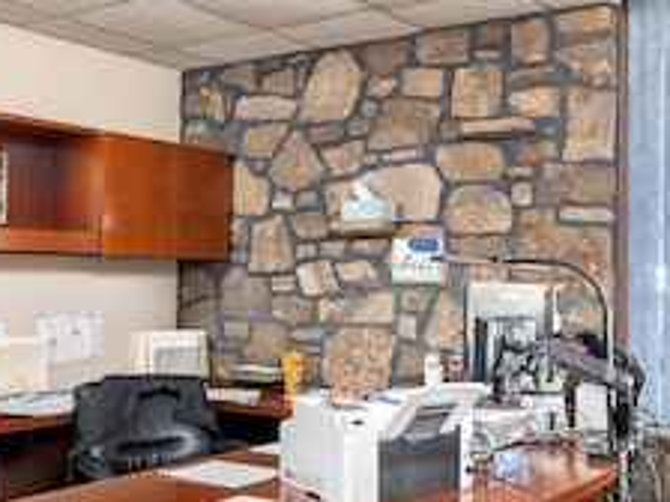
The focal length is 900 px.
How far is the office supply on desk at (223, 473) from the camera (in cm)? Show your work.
Edge pixels: (173, 468), (267, 482)
Actual size ≈ 26.4 cm
Size in the image = sqrt((267 - 173)^2 + (482 - 468)^2) = 95 px
Depth = focal length * actual size / size in the image = 900 * 26.4 / 95 = 250.1 cm
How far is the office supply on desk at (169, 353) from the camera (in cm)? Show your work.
Edge pixels: (129, 351), (209, 351)
Actual size ≈ 40.9 cm
Size in the image = 209 - 129 = 80 px
Depth = focal length * actual size / size in the image = 900 * 40.9 / 80 = 460.1 cm
